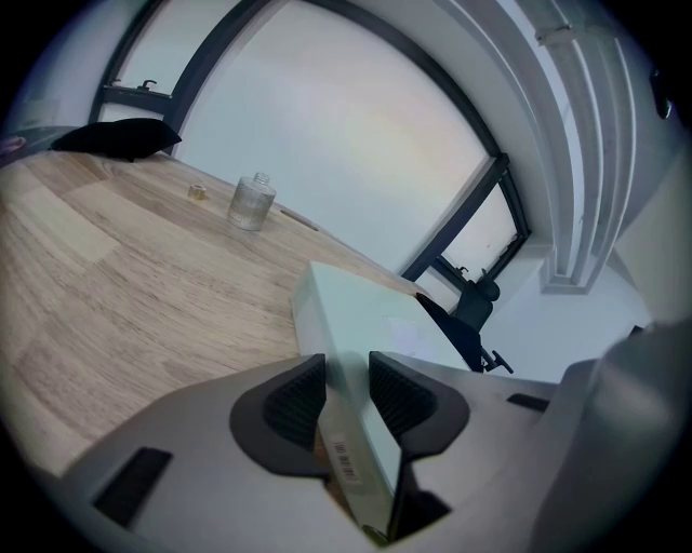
Question: what is distance of the surface at (228,219) to the camera
[a] 68 mm
[b] 155 mm
[c] 103 mm
[d] 234 mm
Answer: d

Question: Please tell me the depth of the surface at (439,174) as seen from the camera.
[a] 442 mm
[b] 771 mm
Answer: b

Question: If you measured straight from the surface at (347,286) to the surface at (398,374) with a ruler, what would you get?
[a] 109 mm
[b] 50 mm
[c] 74 mm
Answer: a

Question: ok so the surface at (347,286) and the surface at (398,374), which one is further away from the camera in this shot
[a] the surface at (398,374)
[b] the surface at (347,286)
Answer: b

Question: What's the depth of the surface at (460,181) in this frame?
[a] 379 mm
[b] 804 mm
Answer: b

Question: Using depth, how far is the surface at (460,181) from the surface at (197,310)?
[a] 2103 mm
[b] 1251 mm
Answer: b

Question: how far between the surface at (228,219) and the surface at (253,154)
[a] 97 mm
[b] 645 mm
[c] 343 mm
[d] 182 mm
Answer: b

